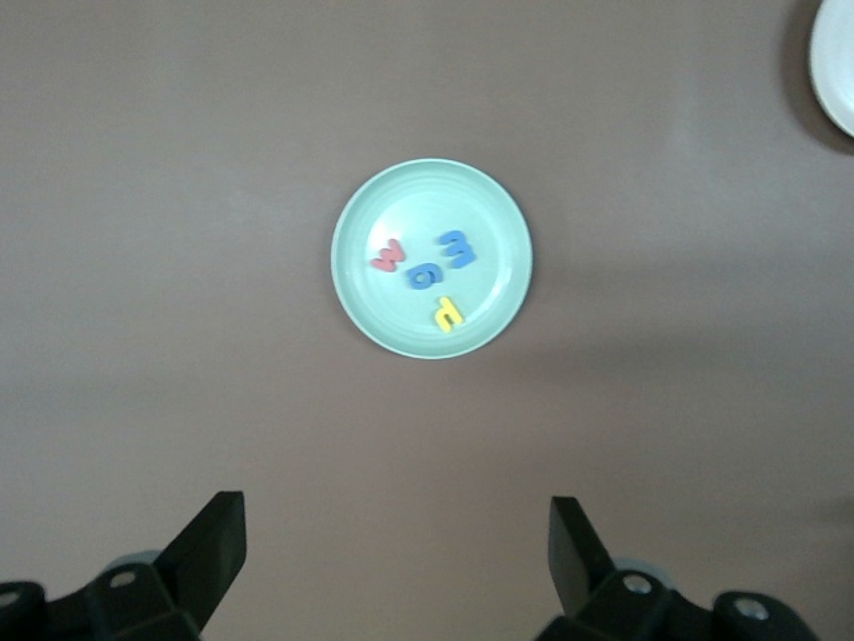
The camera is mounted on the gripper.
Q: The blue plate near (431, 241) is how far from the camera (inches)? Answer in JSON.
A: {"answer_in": 21}
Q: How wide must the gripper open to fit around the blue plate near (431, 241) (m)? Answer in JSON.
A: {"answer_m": 0.20}
